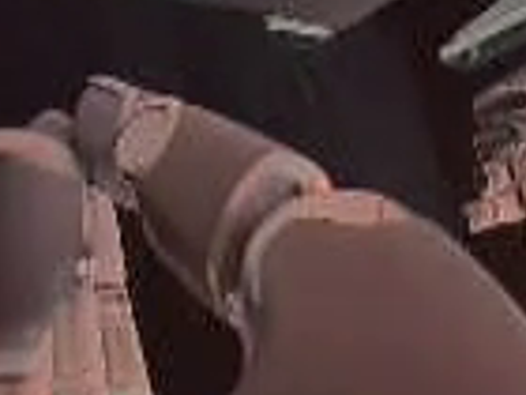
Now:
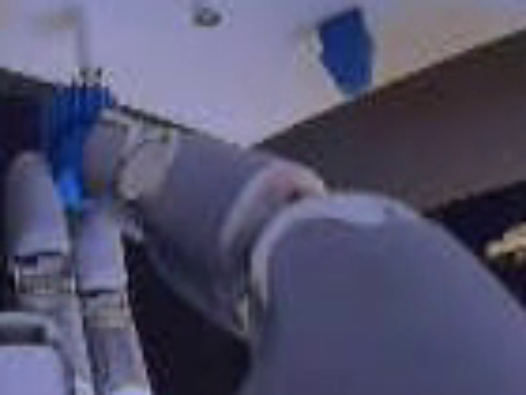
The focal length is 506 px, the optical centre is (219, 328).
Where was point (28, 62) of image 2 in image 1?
out of view
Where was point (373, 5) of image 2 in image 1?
out of view
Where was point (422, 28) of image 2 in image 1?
out of view
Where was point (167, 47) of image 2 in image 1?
out of view
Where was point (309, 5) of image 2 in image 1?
out of view
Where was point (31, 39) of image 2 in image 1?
out of view
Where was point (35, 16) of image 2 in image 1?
out of view
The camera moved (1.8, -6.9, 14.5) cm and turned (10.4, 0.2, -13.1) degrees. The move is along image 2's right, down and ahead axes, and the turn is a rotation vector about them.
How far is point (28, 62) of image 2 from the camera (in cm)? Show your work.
Same point in image 1: out of view, so can't triangulate
Estimated depth ~ 16.1 cm
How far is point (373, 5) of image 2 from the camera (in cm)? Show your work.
Same point in image 1: out of view, so can't triangulate
Estimated depth ~ 17.3 cm
